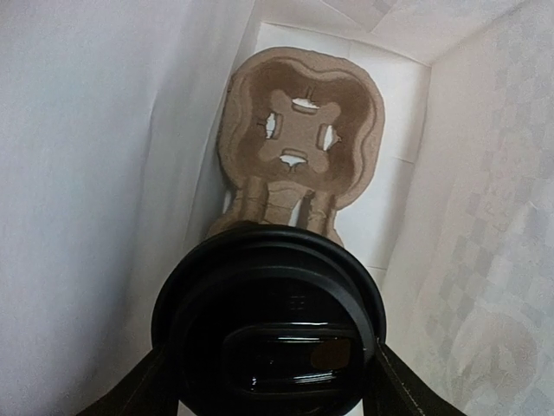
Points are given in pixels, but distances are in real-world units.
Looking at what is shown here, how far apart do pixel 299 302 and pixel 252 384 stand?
3.2cm

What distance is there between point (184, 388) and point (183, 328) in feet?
0.072

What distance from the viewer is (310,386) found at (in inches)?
3.30

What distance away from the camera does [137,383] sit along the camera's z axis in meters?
0.063

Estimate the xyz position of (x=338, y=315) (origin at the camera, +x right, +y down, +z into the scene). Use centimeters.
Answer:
(2.1, 3.2, 8.4)

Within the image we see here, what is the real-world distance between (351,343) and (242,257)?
4.4 cm

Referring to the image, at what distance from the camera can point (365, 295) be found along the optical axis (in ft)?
0.309

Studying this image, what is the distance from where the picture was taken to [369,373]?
0.077m

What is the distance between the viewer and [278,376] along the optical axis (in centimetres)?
8.6

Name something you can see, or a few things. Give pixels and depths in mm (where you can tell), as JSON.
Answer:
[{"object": "pulp carrier", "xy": [303, 130]}, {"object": "takeout coffee", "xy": [268, 321], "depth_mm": 85}]

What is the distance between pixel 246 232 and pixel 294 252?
17 millimetres

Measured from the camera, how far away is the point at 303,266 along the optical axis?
0.084 meters

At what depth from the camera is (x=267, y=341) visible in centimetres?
8.4

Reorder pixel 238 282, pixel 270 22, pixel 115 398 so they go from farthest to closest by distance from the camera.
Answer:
1. pixel 270 22
2. pixel 238 282
3. pixel 115 398

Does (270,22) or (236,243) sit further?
(270,22)

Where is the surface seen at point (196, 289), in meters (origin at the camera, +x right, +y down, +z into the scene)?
(-0.021, 0.024, 0.083)

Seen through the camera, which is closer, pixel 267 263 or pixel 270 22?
pixel 267 263

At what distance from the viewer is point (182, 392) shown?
0.264 ft
